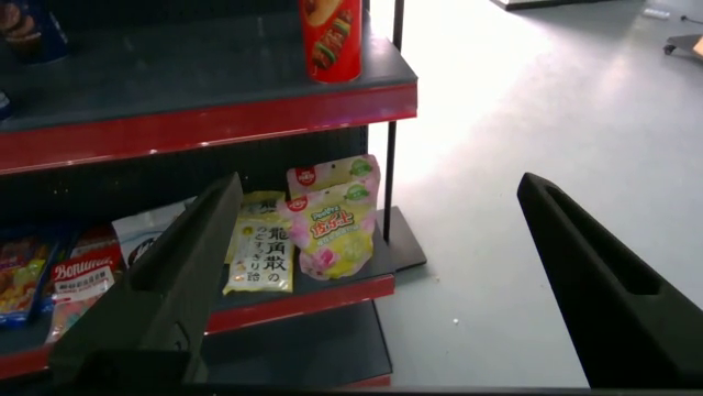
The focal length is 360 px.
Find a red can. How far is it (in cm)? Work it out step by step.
Pixel: (330, 39)
Opposite edges: (303, 41), (360, 41)
Apparent span = 360 - 303 = 57 px
True span ≈ 6.3 cm
Distance from the camera = focal length * true span / apparent span = 360 * 6.3 / 57 = 39.8 cm
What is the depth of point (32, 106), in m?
0.392
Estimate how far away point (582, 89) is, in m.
2.210
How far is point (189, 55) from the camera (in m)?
0.489
